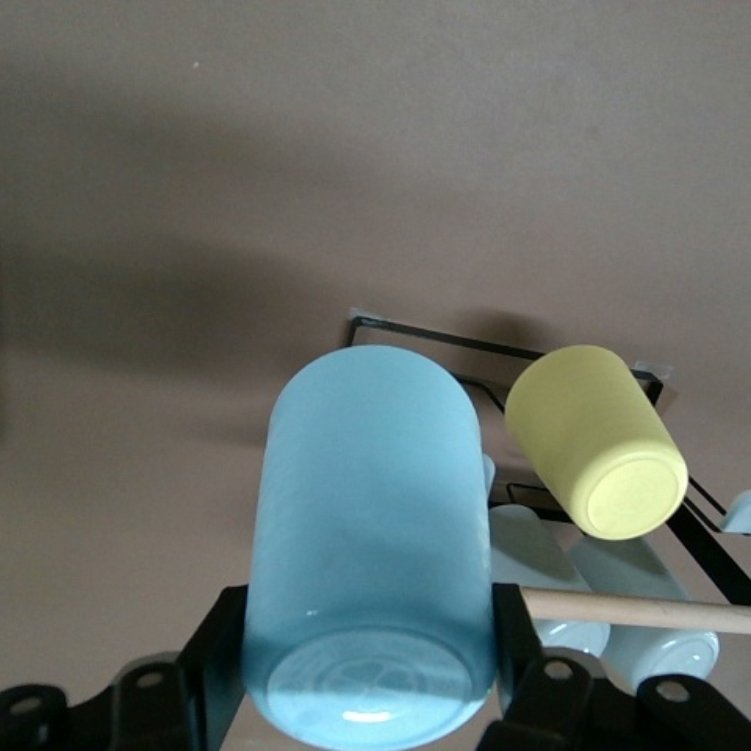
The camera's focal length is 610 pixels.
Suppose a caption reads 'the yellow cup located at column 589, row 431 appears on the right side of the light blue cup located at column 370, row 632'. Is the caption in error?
no
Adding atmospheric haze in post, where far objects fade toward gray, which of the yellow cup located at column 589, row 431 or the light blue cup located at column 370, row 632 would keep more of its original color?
the light blue cup
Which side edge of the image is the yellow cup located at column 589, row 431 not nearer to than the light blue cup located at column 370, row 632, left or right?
left
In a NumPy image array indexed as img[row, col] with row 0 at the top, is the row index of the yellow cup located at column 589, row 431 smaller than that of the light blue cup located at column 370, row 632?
yes
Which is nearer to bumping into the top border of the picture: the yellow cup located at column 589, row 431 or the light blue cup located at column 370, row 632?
the yellow cup
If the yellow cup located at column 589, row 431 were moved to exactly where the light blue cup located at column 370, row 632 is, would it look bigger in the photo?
yes
